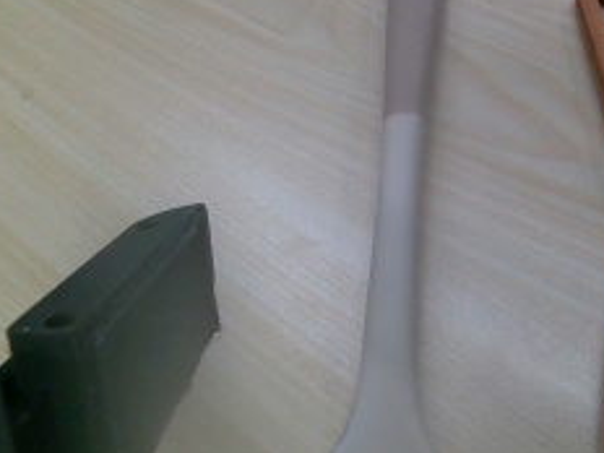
[INFO] closer: pixel (170, 324) or pixel (376, 373): pixel (170, 324)
[INFO] distance camera to pixel (66, 105): 0.25 meters
[INFO] farther from lens, pixel (16, 394) or pixel (9, 246): pixel (9, 246)
[INFO] estimated depth of pixel (602, 128): 0.18 meters
[INFO] pixel (360, 428) distance from viewpoint: 0.16 meters
[INFO] straight-line distance pixel (66, 105) to pixel (602, 128): 0.21 meters
